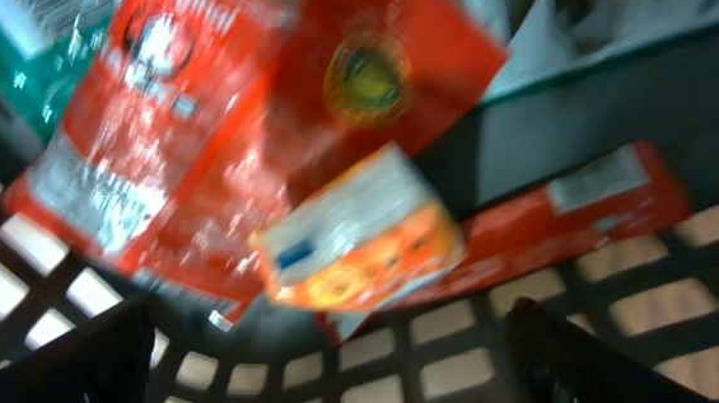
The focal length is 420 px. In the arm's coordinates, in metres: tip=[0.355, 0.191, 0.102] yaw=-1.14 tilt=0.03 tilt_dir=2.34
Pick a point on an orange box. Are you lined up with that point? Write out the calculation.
Orange box: at (359, 232)
Spot straight below the gripper: (323, 269)
Error right in the image: about 0.010 m
Error up in the image: about 0.010 m
Image right, in the arm's axes = (cos(yaw), sin(yaw)) = (cos(-1.14), sin(-1.14)) = (0.418, -0.909)
Image up, in the arm's axes = (-sin(yaw), cos(yaw)) = (0.909, 0.418)
Move = error right * image right + error up * image up = 0.010 * (0.418, -0.909) + 0.010 * (0.909, 0.418) = (0.013, -0.005) m
Target = tip + move = (0.355, 0.191) + (0.013, -0.005) = (0.368, 0.186) m
Length of the move = sqrt(0.013^2 + (-0.005)^2) = 0.014 m
Lined up (within 0.02 m)? 0.014 < 0.02, so yes
